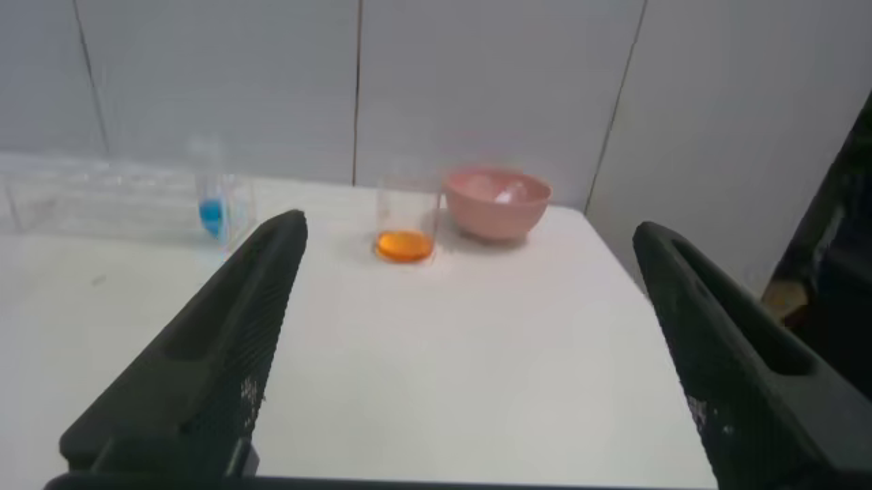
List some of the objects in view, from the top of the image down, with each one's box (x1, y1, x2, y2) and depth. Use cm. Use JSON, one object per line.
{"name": "pink bowl", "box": [444, 169, 552, 241], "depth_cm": 53.4}
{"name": "glass with orange liquid", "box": [375, 172, 440, 263], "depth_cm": 51.0}
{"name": "tube with blue liquid", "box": [196, 176, 228, 241], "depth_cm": 49.5}

